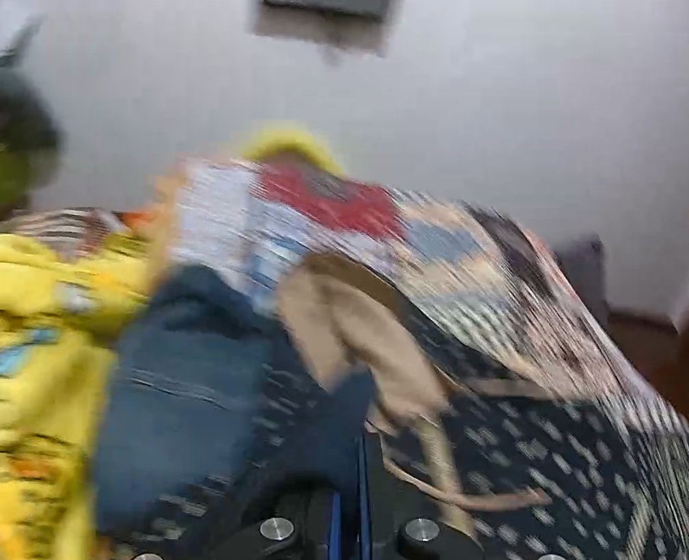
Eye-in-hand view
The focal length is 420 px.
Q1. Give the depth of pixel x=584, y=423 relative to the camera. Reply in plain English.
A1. Around 0.296 m.

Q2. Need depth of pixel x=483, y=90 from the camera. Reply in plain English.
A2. It's about 1.255 m away.

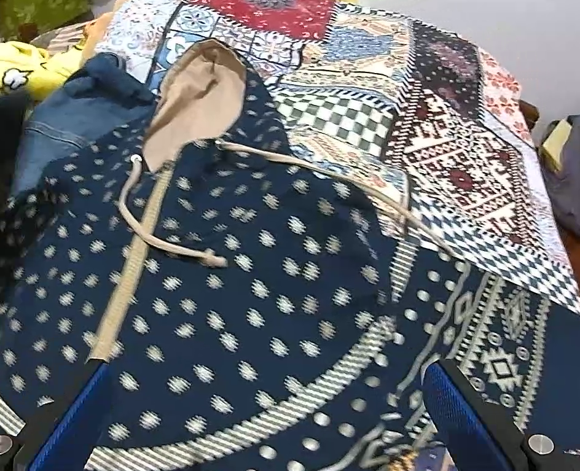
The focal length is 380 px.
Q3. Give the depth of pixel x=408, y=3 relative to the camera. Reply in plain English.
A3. Around 1.093 m.

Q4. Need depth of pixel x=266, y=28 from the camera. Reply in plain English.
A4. It's about 0.559 m away.

